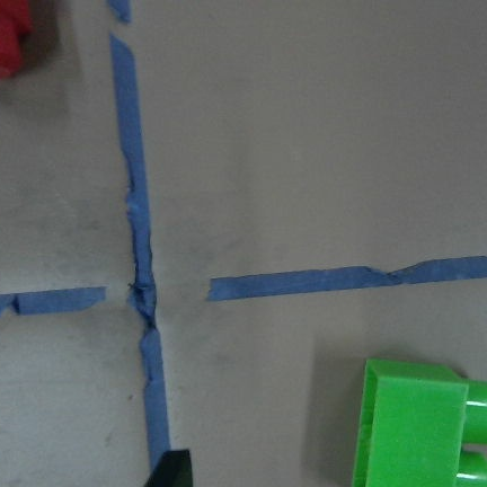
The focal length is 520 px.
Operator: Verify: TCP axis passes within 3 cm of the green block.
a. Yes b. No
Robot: b
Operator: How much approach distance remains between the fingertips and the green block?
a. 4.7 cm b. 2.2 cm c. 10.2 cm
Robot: a
